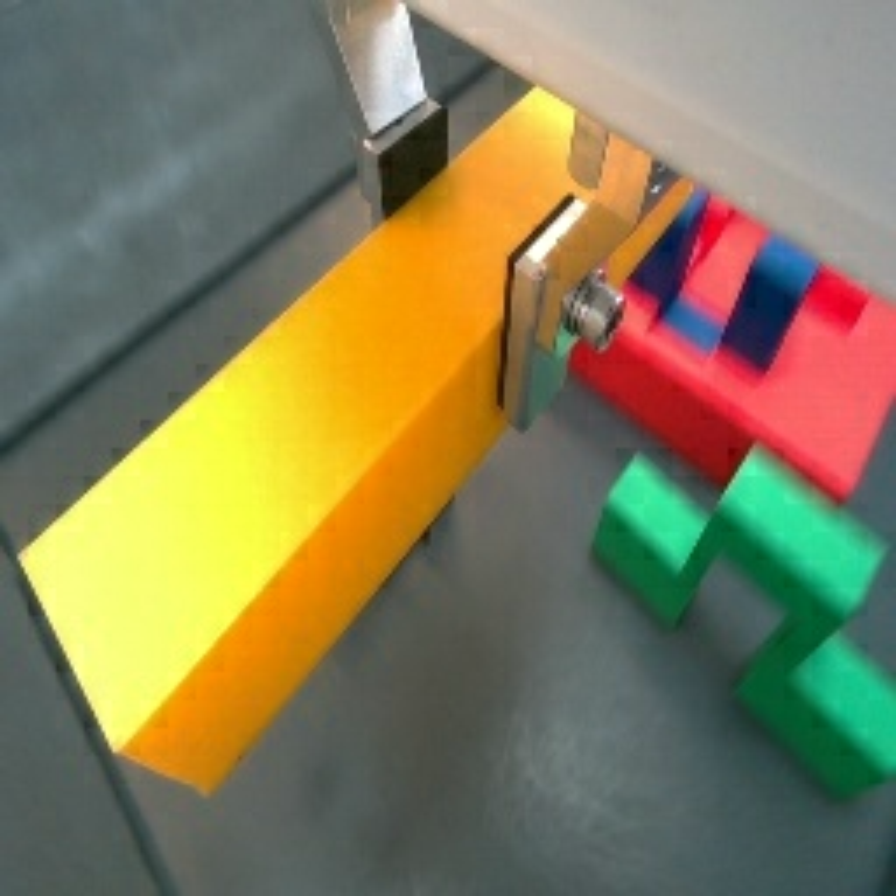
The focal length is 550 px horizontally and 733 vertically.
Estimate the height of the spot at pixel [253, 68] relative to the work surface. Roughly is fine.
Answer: 78 mm
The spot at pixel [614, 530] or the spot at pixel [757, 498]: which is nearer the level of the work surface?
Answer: the spot at pixel [614, 530]
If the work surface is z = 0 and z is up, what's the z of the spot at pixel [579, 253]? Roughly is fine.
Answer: 239 mm
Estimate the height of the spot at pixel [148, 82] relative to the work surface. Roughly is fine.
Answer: 97 mm
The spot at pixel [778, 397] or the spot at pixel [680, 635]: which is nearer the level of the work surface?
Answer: the spot at pixel [680, 635]
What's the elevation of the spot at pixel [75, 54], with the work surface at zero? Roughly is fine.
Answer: 121 mm
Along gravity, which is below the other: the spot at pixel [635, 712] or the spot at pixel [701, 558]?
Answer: the spot at pixel [635, 712]
